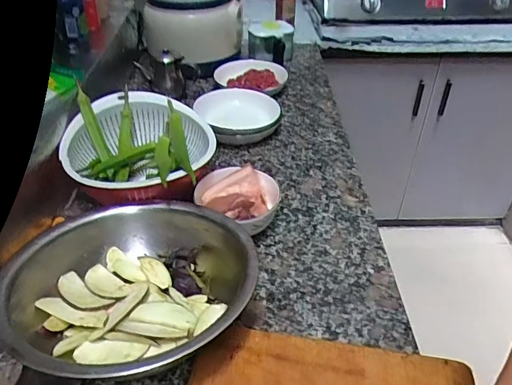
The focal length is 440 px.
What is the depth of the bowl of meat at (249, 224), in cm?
67.0
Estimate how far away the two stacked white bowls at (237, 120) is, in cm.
89.5
